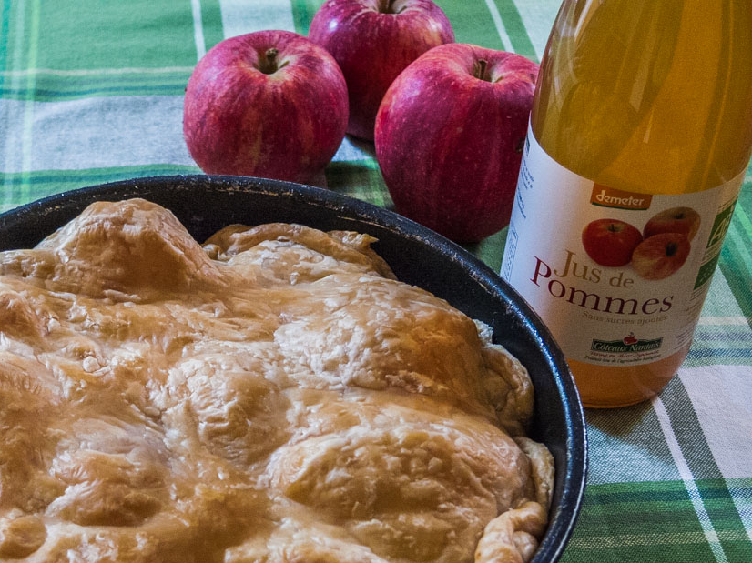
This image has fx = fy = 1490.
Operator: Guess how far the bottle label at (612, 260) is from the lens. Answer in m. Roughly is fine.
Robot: 0.56 m
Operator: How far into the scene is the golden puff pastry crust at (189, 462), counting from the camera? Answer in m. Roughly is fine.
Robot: 0.50 m
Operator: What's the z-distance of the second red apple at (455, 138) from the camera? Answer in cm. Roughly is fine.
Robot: 66 cm
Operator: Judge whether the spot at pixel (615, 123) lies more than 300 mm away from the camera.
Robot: yes
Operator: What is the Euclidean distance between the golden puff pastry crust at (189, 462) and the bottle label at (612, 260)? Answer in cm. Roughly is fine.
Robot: 18 cm
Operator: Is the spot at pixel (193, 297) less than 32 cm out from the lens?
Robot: no
